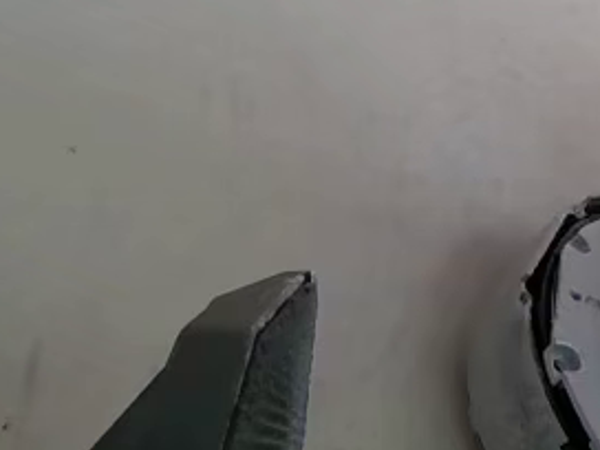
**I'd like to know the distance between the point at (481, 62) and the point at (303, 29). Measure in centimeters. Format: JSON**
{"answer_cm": 5.7}

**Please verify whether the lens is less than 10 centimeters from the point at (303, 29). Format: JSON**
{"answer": false}

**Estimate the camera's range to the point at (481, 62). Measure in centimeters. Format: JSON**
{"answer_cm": 25.3}

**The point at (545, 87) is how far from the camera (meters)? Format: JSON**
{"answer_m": 0.258}

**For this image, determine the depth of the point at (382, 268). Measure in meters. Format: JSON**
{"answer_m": 0.195}

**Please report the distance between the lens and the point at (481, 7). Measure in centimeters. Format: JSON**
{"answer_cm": 26.9}

